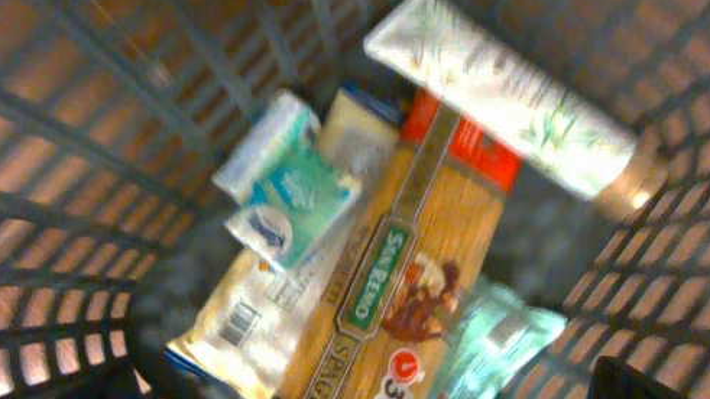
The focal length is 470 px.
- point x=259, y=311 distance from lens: 0.29m.
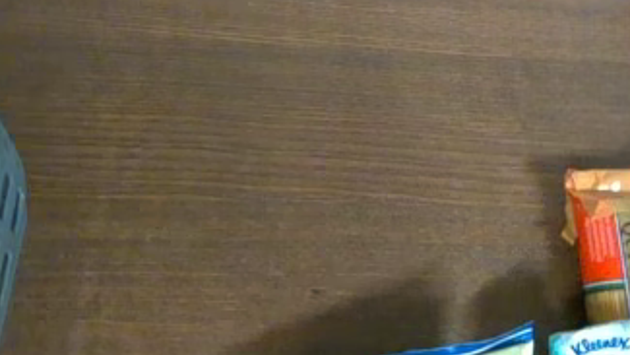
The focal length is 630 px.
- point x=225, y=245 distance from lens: 0.37m.
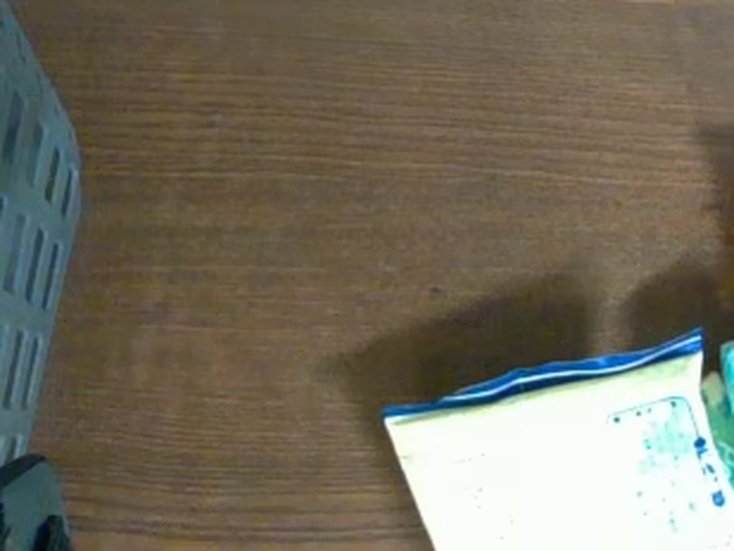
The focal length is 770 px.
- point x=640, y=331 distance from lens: 0.36m.
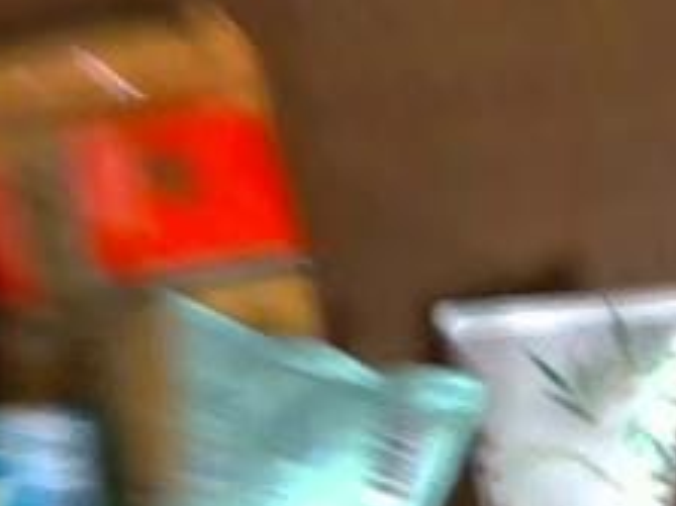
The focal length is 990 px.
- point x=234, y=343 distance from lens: 0.26m.
